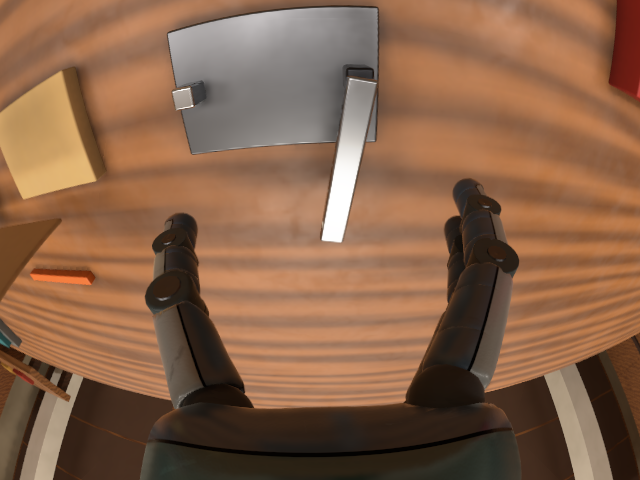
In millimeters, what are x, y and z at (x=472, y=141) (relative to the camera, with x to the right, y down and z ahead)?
(116, -75, 185)

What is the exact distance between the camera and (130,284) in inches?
11.44

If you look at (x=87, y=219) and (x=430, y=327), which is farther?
(x=430, y=327)

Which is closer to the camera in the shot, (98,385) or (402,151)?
(402,151)

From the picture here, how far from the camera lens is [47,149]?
0.512 feet

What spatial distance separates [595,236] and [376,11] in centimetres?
37.0

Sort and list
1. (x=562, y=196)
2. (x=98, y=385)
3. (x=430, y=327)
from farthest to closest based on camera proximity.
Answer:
(x=98, y=385)
(x=430, y=327)
(x=562, y=196)

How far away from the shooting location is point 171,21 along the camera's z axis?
12.8 cm

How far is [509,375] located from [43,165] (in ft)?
2.897

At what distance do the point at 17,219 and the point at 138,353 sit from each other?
0.316m

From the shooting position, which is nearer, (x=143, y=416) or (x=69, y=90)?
(x=69, y=90)

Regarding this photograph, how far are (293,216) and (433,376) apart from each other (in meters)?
0.194

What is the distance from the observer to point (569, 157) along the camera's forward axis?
0.183 metres

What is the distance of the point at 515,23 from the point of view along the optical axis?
12.2cm

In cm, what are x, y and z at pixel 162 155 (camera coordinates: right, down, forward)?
(-12.3, -6.6, 19.1)

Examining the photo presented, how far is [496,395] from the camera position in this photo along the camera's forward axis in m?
2.407

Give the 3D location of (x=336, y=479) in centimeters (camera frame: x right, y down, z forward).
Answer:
(0.2, 3.0, 2.6)

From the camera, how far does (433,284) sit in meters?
0.287

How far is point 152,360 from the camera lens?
432 millimetres

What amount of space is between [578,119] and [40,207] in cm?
56.1

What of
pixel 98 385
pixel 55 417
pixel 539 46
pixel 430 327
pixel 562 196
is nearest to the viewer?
pixel 539 46

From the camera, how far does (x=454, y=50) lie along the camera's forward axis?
143 millimetres

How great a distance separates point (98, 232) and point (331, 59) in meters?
0.280
